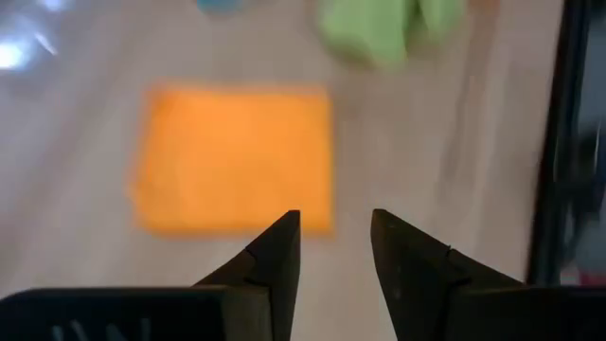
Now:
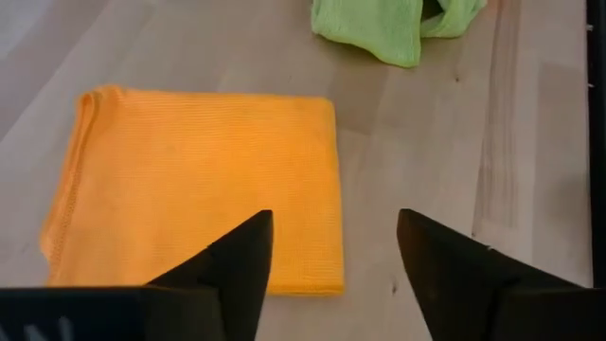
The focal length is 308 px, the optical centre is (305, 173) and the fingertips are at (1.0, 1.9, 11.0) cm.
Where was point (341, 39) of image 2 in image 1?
[340, 43]
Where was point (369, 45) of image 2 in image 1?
[362, 48]
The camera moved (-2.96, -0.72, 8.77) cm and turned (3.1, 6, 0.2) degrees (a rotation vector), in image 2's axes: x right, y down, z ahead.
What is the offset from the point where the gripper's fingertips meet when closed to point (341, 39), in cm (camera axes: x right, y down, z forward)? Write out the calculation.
In image 1: (340, 43)
Lens distortion: small
Without the rotation = (340, 43) rotated by (-3.1, -6, -0.2) degrees = (307, 63)
Disparity in x = 307 - 341 = -34 px
Pixels from centre = 307 - 305 = 2 px
Depth = (focal length × move right - pixels from centre × move ahead) / disparity = (308 × (-2.96) - 2 × 8.77) / (-34) = (-911.68 - 17.54) / (-34) = -929.22 / (-34) = 27.3 cm
Right of the camera = (x - centre x) × depth / focal length = (341 - 305) × 27.3 / 308 = 3.2 cm
Down from the camera = (y - centre y) × depth / focal length = (39 - 173) × 27.3 / 308 = -11.9 cm
Offset = (right, down, depth) - fingertips = (3.2, -11.9, 27.3) - (1.0, 1.9, 11.0) = (2.2, -13.8, 16.3) cm
Between the fingers? no
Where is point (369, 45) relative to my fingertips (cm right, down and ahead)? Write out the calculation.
In image 1: (362, 48)
Lens distortion: small
Without the rotation = (362, 48) rotated by (-3.1, -6, -0.2) degrees = (328, 68)
Disparity in x = 328 - 369 = -41 px
Pixels from centre = 328 - 305 = 23 px
Depth = (focal length × move right - pixels from centre × move ahead) / disparity = (308 × (-2.96) - 23 × 8.77) / (-41) = (-911.68 - 201.71) / (-41) = -1113.39 / (-41) = 27.2 cm
Right of the camera = (x - centre x) × depth / focal length = (369 - 305) × 27.2 / 308 = 5.7 cm
Down from the camera = (y - centre y) × depth / focal length = (45 - 173) × 27.2 / 308 = -11.3 cm
Offset = (right, down, depth) - fingertips = (5.7, -11.3, 27.2) - (1.0, 1.9, 11.0) = (4.7, -13.2, 16.2) cm
Between the fingers? no
